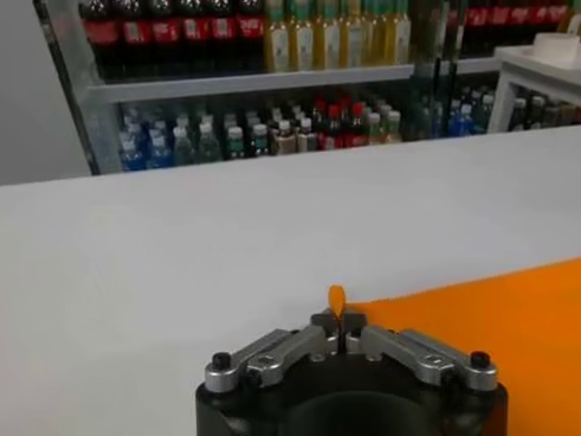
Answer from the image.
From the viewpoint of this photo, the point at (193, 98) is 127.0 cm away.
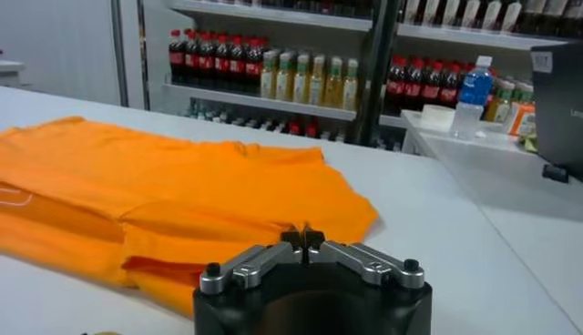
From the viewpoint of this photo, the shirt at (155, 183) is 37.5 cm away.
